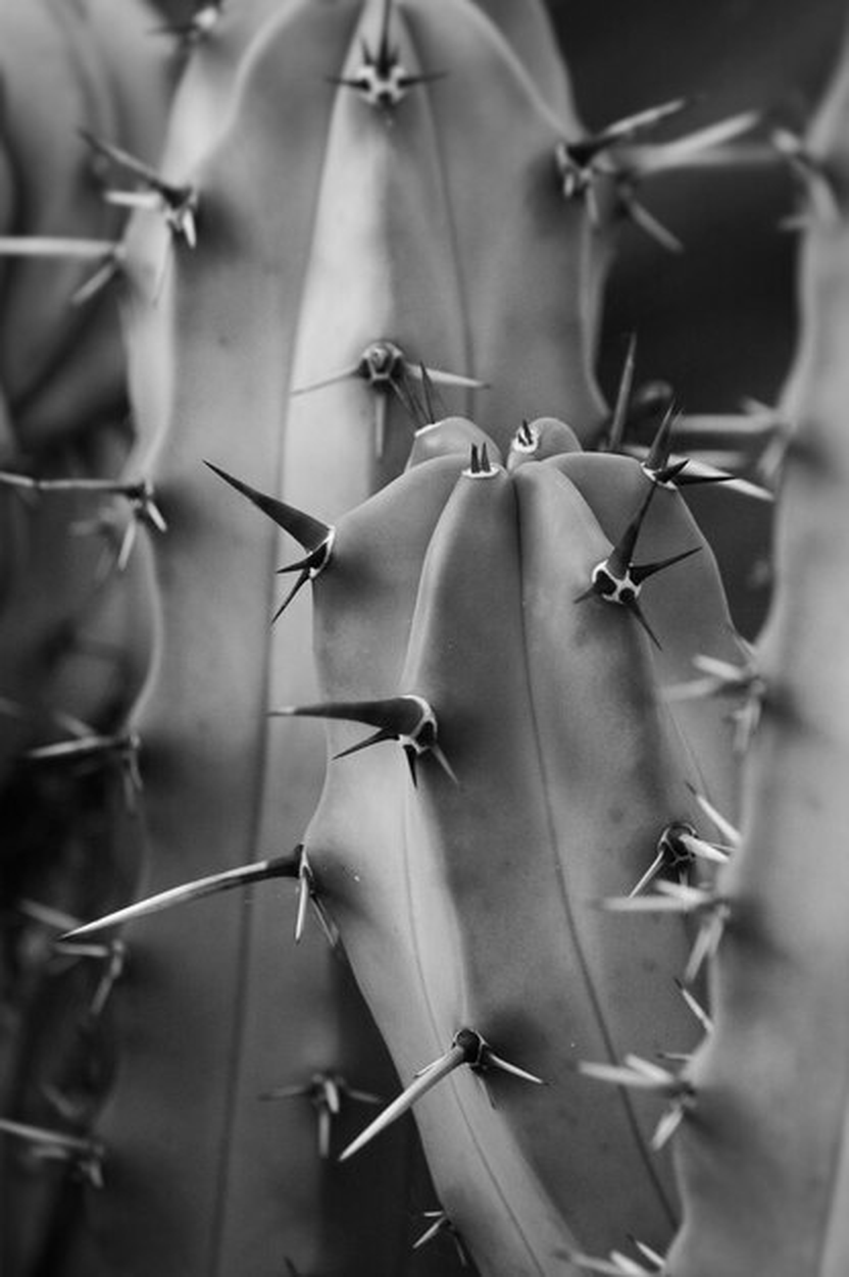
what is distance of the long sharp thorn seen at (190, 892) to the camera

314 mm

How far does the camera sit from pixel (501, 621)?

289 mm

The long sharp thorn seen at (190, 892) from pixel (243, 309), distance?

89 mm

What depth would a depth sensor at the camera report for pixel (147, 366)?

380 mm

